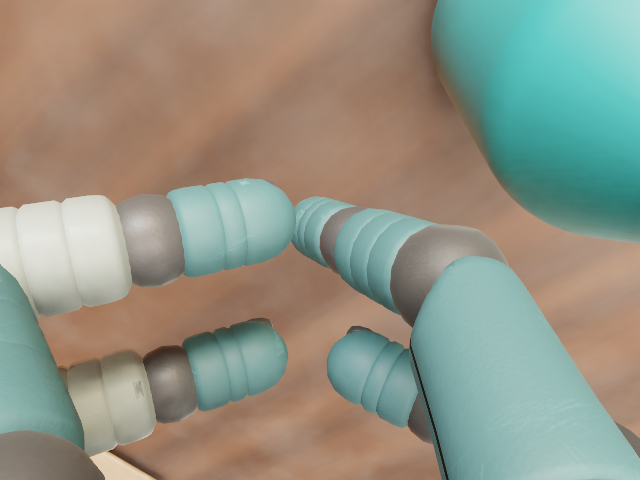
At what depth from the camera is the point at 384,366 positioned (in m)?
0.105

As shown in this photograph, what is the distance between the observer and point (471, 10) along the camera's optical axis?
10.9 cm

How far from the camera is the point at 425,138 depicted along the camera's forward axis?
16.9cm

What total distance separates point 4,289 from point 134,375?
1.56 inches

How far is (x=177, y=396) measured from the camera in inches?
3.91

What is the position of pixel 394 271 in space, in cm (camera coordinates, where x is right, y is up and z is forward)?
(1.2, -0.5, 8.0)

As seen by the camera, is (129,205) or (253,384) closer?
(129,205)

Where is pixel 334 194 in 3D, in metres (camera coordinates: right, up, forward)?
(0.005, 0.017, 0.183)

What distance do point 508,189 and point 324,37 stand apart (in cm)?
8.4

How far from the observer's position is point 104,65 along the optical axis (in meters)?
0.160

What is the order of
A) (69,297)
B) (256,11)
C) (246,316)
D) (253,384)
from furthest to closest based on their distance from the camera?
(246,316), (256,11), (253,384), (69,297)

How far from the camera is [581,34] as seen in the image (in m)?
0.074

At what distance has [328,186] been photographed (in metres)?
0.181

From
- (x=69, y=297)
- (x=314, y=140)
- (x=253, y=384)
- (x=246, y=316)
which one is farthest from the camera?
(x=246, y=316)

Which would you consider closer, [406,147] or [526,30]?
[526,30]

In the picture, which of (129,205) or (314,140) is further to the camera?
(314,140)

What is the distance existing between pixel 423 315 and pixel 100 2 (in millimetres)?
141

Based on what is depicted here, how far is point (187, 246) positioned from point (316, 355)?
0.159m

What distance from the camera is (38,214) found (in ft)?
0.242

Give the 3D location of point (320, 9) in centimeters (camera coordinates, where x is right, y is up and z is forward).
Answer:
(0.0, 6.9, 14.8)

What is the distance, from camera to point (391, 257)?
8.3cm

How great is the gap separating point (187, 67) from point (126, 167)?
0.148ft

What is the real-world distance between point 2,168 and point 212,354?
132 millimetres
